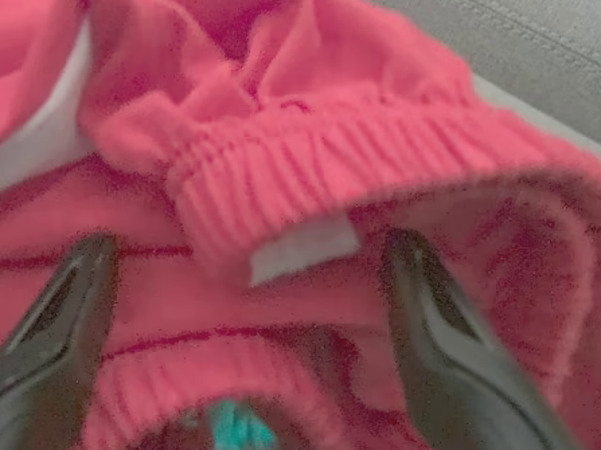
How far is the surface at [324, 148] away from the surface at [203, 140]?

approximately 1.8 centimeters

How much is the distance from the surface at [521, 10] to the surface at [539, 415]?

approximately 38.0 centimeters

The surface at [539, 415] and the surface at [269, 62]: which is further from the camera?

the surface at [269, 62]

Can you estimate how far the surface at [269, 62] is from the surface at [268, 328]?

approximately 4.3 centimeters

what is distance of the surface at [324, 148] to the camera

approximately 9.3 centimeters

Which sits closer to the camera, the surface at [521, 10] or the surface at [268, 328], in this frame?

the surface at [268, 328]

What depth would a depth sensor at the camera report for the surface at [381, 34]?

approximately 10.7 centimeters

